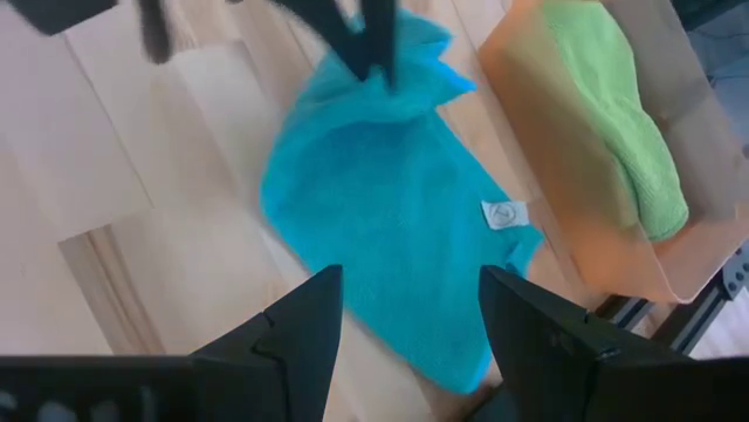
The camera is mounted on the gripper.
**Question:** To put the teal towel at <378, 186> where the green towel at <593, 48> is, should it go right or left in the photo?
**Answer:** right

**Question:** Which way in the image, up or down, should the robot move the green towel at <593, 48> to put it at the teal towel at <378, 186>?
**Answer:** down

